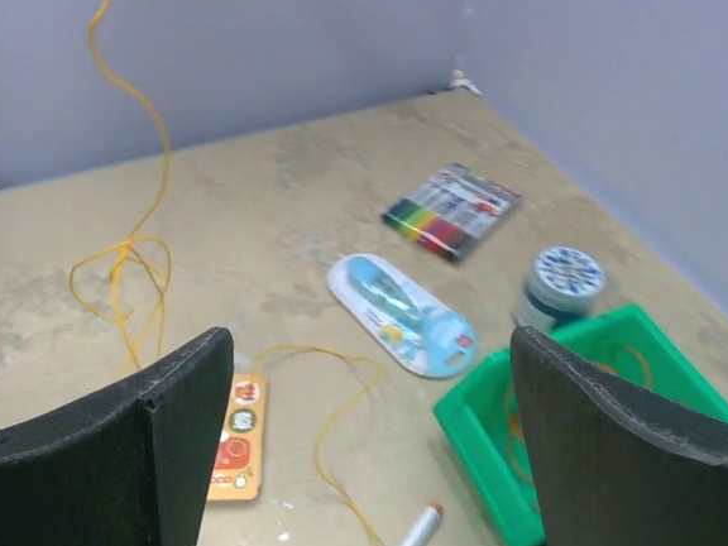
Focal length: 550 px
Prompt: is point (689, 349) further away than 110 cm from cam
Return JSON.
Response: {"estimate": false}

Prompt: is point (36, 515) further away than 3 cm from cam
Return JSON.
Response: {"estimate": true}

Prompt: is point (542, 397) further away than 30 cm from cam
Return JSON.
Response: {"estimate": false}

Prompt: is point (530, 4) further away than 90 cm from cam
Return JSON.
Response: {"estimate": false}

Prompt: is point (397, 172) further away than 30 cm from cam
Return JSON.
Response: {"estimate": true}

Prompt: is point (446, 465) further away than 80 cm from cam
Return JSON.
Response: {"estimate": false}

Prompt: What's the distance from my viewpoint to point (714, 468) (cm)? Return JSON.
Response: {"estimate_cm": 5.9}

Prompt: Could you work out the distance between point (36, 515) and point (446, 465) (cm)? Return JSON.
Response: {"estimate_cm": 39.2}

